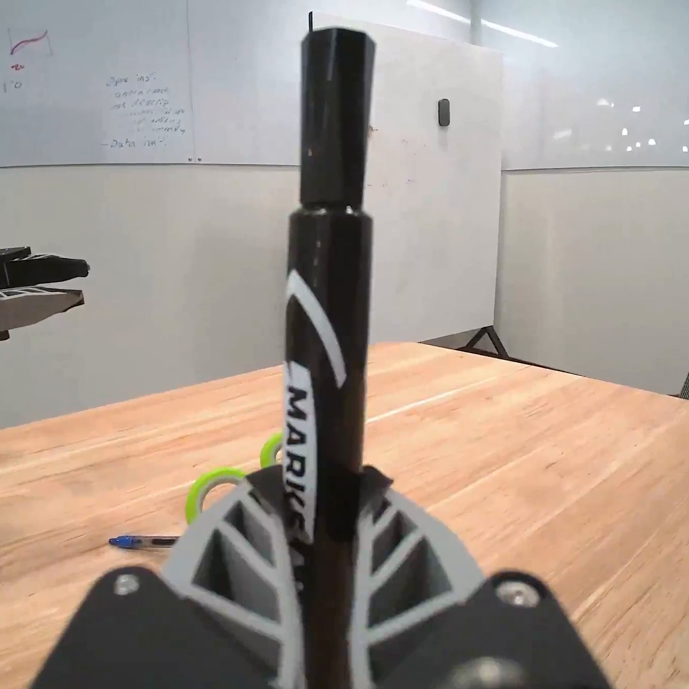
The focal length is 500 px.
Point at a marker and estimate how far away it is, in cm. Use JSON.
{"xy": [328, 284], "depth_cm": 10.0}
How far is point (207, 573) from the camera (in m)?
0.087
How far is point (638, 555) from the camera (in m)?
0.397
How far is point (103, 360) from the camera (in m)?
1.960
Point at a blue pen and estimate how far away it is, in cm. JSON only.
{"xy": [127, 539], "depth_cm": 43.2}
